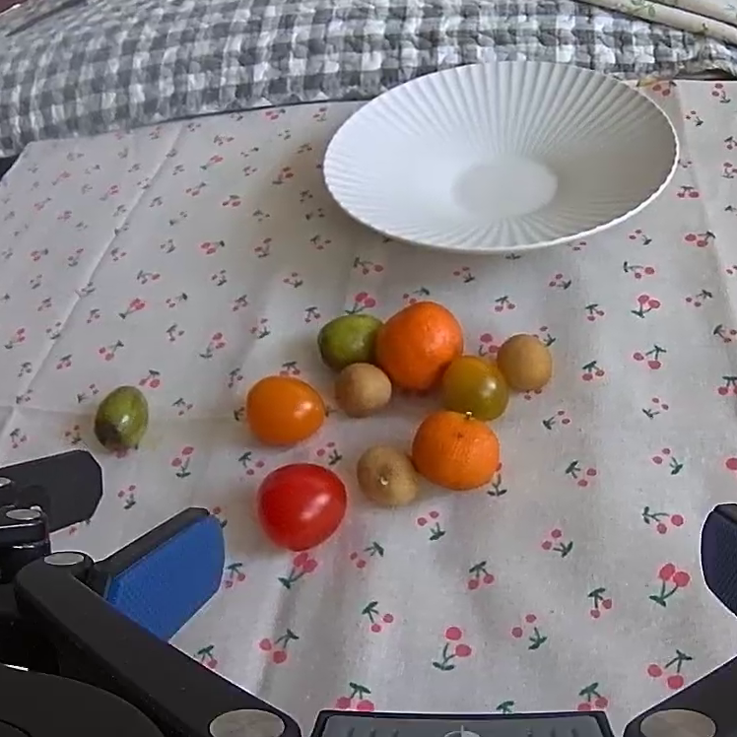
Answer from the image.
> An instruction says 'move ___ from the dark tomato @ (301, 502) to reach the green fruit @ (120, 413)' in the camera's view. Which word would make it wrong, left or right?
Right
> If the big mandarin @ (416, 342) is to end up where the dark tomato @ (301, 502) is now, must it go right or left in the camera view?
Left
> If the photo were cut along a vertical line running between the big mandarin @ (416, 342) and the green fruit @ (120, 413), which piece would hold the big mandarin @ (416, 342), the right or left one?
Right
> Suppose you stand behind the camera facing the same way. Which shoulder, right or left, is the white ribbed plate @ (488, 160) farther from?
Left
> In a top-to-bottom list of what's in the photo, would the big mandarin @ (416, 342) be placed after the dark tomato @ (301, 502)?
No
